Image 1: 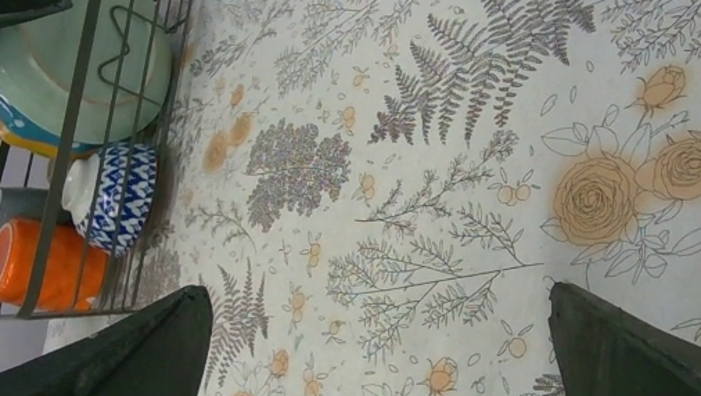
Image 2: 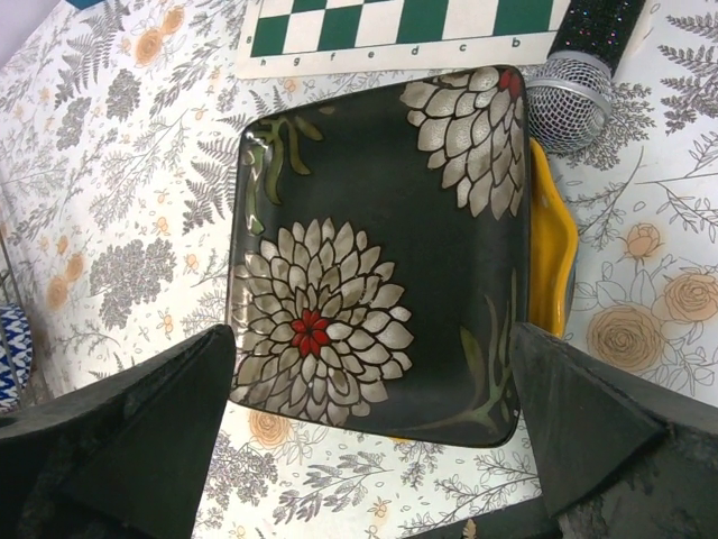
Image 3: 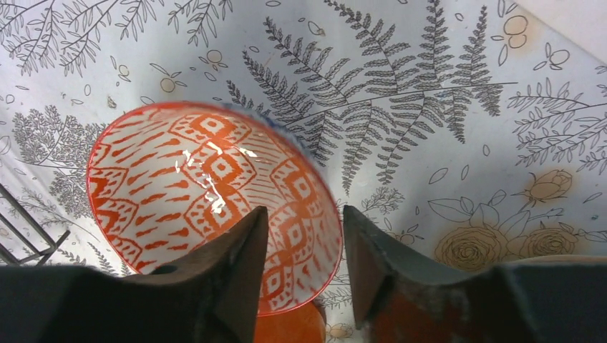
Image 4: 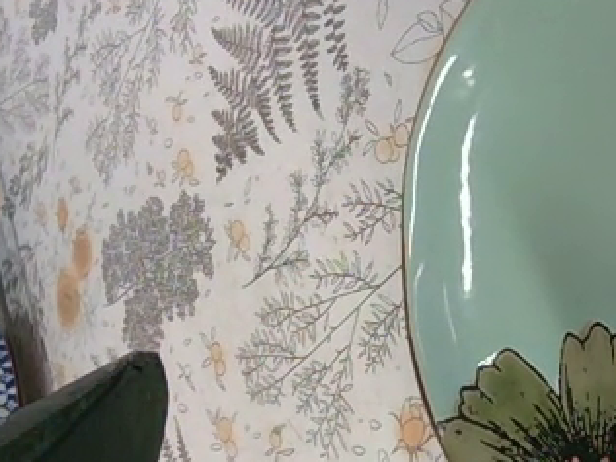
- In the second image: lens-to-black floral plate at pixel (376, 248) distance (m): 0.287
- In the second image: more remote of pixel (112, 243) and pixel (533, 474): pixel (112, 243)
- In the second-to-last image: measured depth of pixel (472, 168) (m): 0.162
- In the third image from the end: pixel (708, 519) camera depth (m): 0.060
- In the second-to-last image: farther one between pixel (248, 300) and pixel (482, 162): pixel (482, 162)
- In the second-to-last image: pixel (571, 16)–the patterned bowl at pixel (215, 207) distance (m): 0.185
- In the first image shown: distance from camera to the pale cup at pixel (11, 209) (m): 0.621
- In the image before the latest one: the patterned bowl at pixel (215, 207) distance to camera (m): 0.170
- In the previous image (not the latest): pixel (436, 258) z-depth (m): 0.191
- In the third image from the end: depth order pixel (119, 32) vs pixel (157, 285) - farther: pixel (119, 32)
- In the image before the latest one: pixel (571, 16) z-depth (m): 0.125
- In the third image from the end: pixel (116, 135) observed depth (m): 0.530
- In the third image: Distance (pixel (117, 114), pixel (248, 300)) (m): 0.145
